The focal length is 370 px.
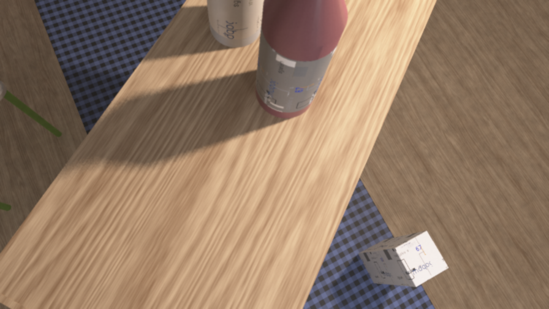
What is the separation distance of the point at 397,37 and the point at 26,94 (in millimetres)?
1896

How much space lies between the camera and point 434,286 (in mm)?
1666

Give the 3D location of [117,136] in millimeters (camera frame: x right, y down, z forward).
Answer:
(-154, -18, 358)

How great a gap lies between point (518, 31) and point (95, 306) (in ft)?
8.48

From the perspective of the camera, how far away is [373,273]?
2.660 feet

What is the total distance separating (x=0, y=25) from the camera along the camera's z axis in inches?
73.08

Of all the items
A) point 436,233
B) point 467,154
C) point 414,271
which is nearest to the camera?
point 414,271

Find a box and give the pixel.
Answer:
(404, 260)

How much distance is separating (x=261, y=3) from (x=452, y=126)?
1833mm

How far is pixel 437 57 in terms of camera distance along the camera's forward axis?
2048 millimetres

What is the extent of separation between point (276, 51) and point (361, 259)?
0.68 meters

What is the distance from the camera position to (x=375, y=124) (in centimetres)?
38.8

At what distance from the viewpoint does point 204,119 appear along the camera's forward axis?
1.220 ft

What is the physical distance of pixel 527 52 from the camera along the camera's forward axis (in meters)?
2.12

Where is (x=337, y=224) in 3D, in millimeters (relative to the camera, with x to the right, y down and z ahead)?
(61, 67, 352)

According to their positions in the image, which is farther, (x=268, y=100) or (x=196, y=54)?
(x=196, y=54)

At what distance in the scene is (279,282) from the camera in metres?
0.33
